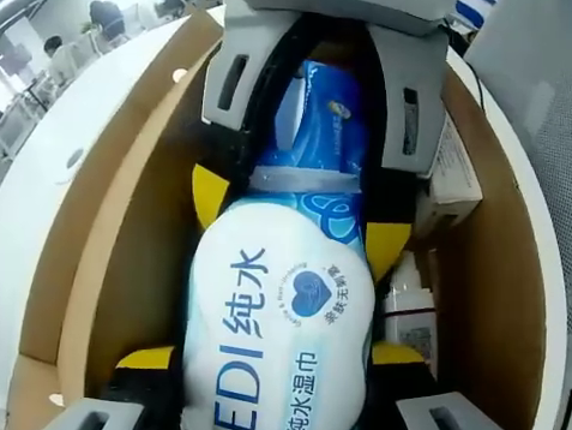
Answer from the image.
1. Distance between the wet wipes pack at (276,340) and the small white carton at (455,178) please
Answer in m.
about 0.106 meters
2. Please tell me the depth of the small white carton at (455,178) as seen from the camera. Answer in m.
about 0.101 meters
3. From the camera's point of view, is the wet wipes pack at (276,340) or the point at (67,142) farther away?
the point at (67,142)
4. From where this photo was taken, how far away is the small white bottle at (410,304)? Answer in m.
about 0.110 meters
5. Under 0.19 meters from the camera, the point at (287,154)?
yes
6. Now find how far the small white bottle at (410,304) is from the point at (296,420). Answer in m.
about 0.076 meters
7. the depth at the point at (289,66)? Answer in m.
about 0.101 meters
8. Work out how much farther the point at (252,84) lies from the camera than the point at (296,420) does. Answer in m.
about 0.026 meters
